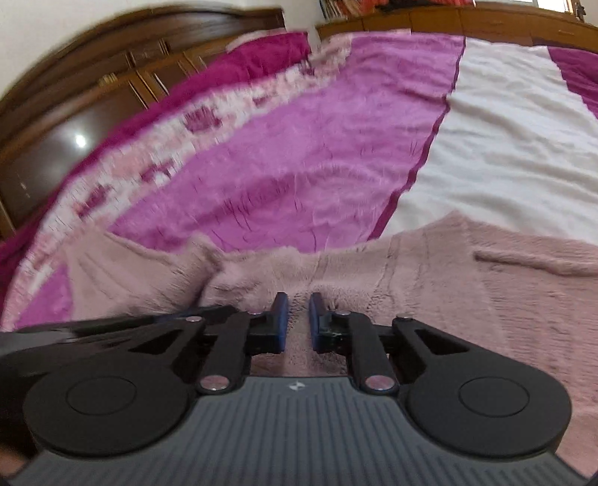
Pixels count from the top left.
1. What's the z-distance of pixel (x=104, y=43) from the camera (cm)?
77.0 cm from the camera.
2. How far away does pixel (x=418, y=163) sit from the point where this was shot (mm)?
Pixel (x=418, y=163) sits about 275 mm away.
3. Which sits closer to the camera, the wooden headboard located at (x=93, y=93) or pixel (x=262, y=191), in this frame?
That would be pixel (x=262, y=191).
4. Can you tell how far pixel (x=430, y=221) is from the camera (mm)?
Looks like 196 mm.
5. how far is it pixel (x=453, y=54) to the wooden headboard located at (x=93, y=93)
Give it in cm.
Around 124.2 cm, point to point.
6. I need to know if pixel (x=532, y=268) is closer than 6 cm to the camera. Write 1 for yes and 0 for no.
0
